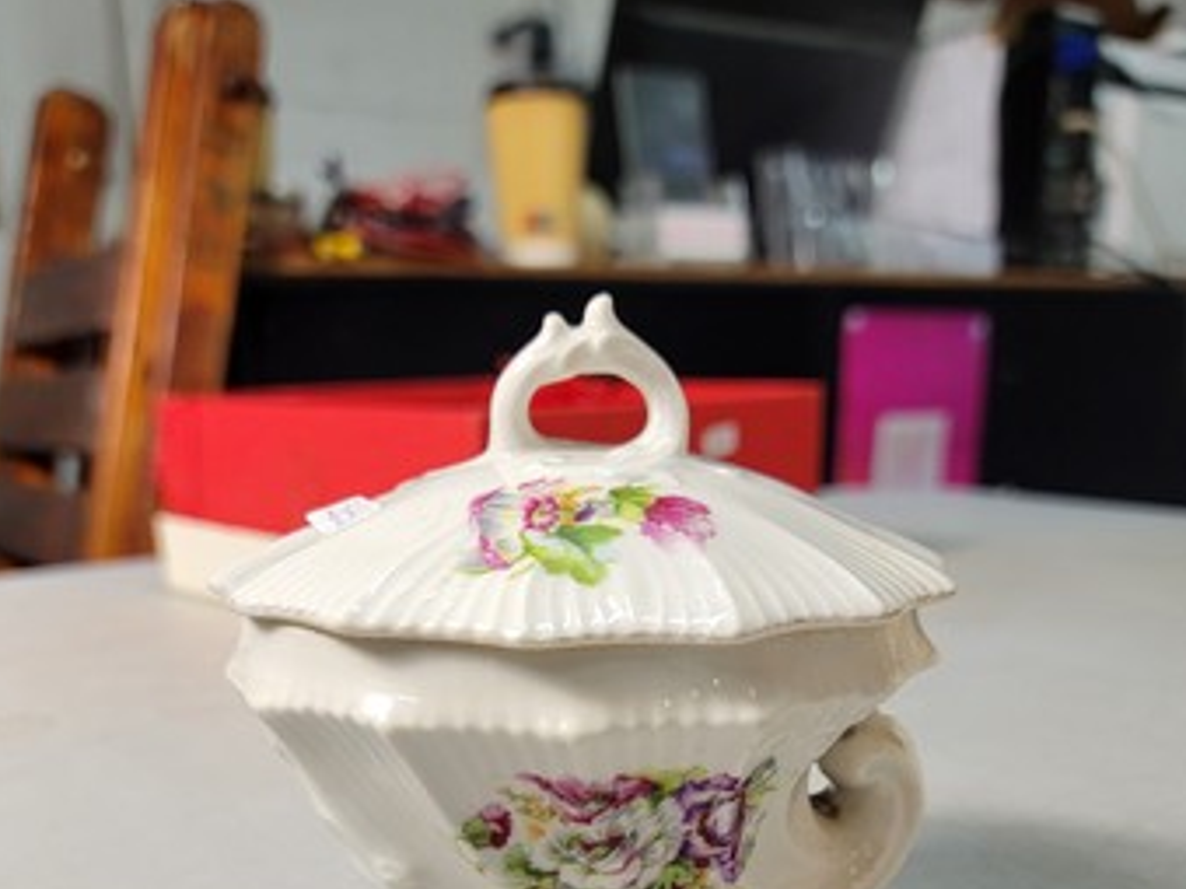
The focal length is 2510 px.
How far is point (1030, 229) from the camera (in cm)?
257.4
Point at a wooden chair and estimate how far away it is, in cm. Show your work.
Position in the image: (120, 295)
Opposite edges: (29, 561), (218, 1)
Size in the image = √((218 - 29)² + (561 - 1)²) = 591 px
True size ≈ 45.3 cm
Distance = focal length × true size / size in the image = 2510 × 45.3 / 591 = 192.4 cm
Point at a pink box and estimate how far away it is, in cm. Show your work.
Position in the image: (911, 397)
Opposite edges: (897, 484), (925, 313)
Size in the image = √((925 - 897)² + (484 - 313)²) = 173 px
True size ≈ 17.5 cm
Distance = focal length × true size / size in the image = 2510 × 17.5 / 173 = 253.9 cm
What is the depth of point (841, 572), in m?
0.986
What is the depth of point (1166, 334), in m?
2.423
